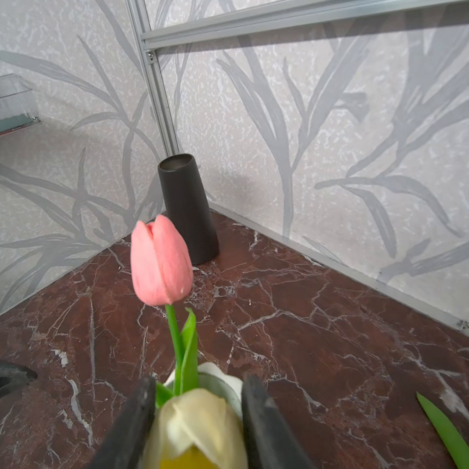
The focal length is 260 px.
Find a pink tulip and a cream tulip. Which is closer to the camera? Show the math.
Pink tulip: pixel (159, 256), depth: about 13.8 cm
Cream tulip: pixel (188, 450), depth: about 6.9 cm
Compare the depths: 6.9 < 13.8
Answer: cream tulip
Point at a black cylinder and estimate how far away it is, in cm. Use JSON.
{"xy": [188, 210], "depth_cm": 51.8}
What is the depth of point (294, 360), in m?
0.397
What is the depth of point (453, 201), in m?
0.351
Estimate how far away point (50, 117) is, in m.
0.600
